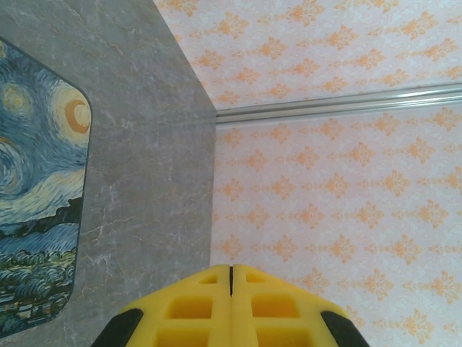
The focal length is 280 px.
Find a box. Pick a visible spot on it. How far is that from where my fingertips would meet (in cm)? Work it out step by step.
Where the fingertips would meet: pixel (231, 279), depth ≈ 9.4 cm
Box: pixel (36, 210), depth ≈ 13.7 cm
Ahead = object depth - fingertip depth = 13.7 - 9.4 = 4.3 cm
Right of the fingertips ≈ -9.4 cm
Down from the fingertips ≈ -1.7 cm
Straight-line distance = sqrt(ahead^2 + right^2 + down^2) = sqrt(4.3^2 + (-9.4)^2 + (-1.7)^2) = 10.5 cm
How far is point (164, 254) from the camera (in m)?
0.415
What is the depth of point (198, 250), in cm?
55.4
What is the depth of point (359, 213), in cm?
62.3
